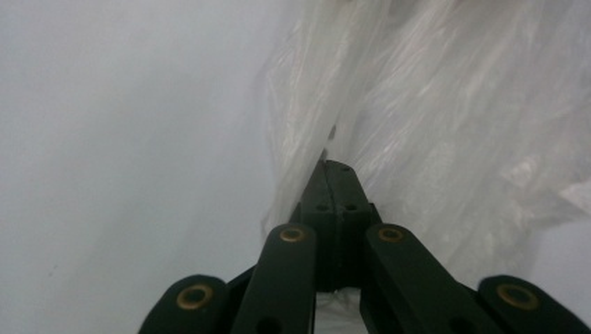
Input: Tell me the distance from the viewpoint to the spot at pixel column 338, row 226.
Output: around 7.9 centimeters
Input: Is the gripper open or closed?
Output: Closed, or nearly so
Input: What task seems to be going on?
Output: The robot seems to be grasping or handling a piece of clear plastic.
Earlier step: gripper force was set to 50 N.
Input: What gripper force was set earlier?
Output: 50 N
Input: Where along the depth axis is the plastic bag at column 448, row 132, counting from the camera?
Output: around 15.0 centimeters
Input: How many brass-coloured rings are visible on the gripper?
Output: Four
